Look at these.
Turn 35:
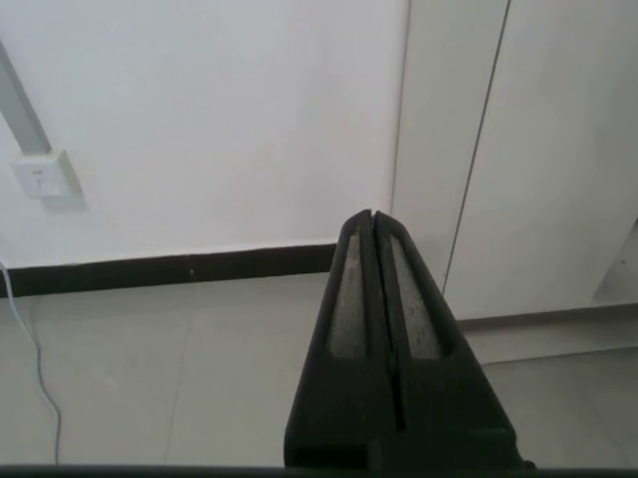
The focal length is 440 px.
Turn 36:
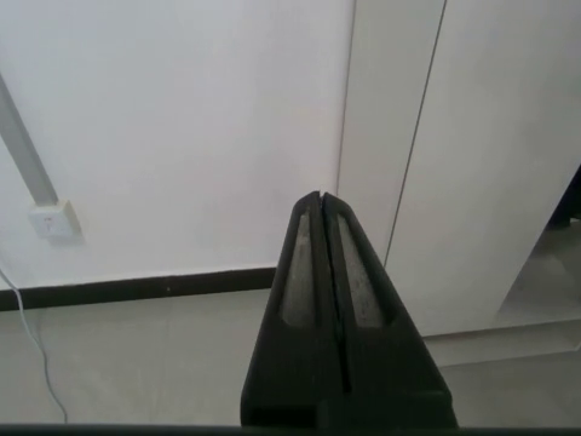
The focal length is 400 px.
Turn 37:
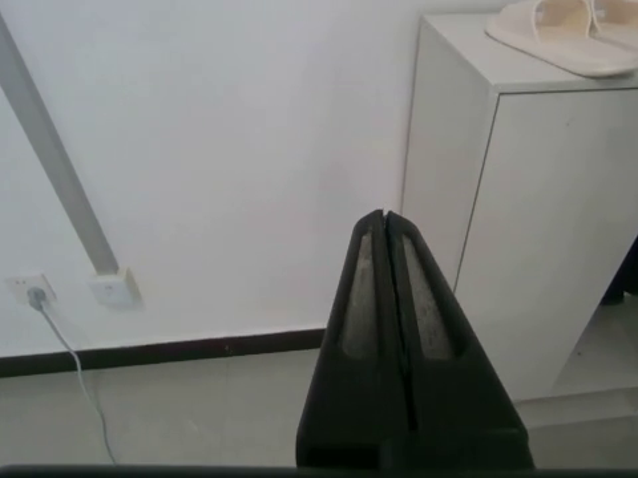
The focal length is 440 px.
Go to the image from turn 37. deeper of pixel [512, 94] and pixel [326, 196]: pixel [326, 196]
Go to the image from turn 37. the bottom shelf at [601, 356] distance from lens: 767 mm
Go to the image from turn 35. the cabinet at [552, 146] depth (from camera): 396 mm
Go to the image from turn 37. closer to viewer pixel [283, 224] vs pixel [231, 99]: pixel [231, 99]
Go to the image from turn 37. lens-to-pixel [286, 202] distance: 691 mm
